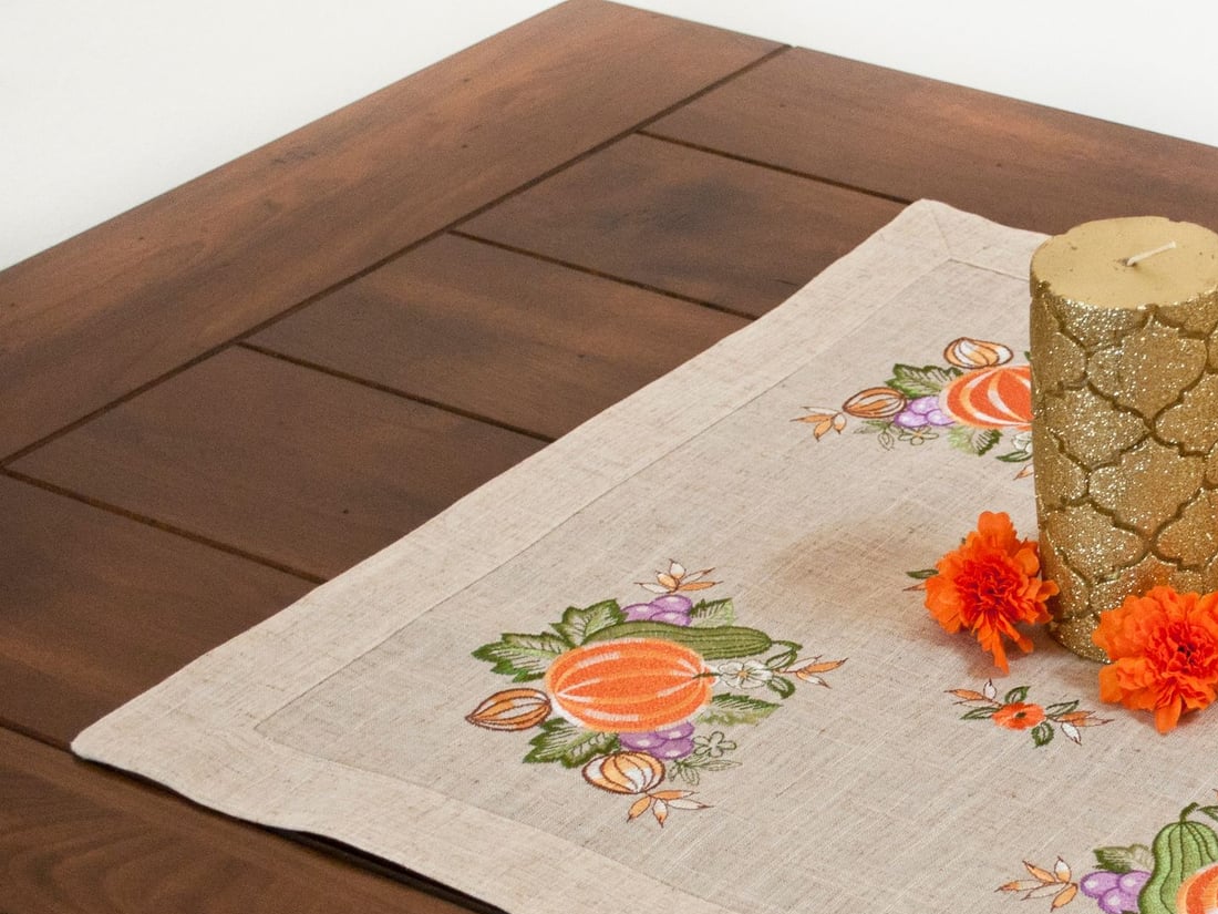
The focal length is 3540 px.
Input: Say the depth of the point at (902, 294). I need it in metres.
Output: The depth is 1.93 metres.
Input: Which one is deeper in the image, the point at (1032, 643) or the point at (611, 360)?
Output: The farther one is the point at (611, 360).
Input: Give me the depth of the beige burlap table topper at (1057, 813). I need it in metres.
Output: The camera is 1.52 metres from the beige burlap table topper at (1057, 813).
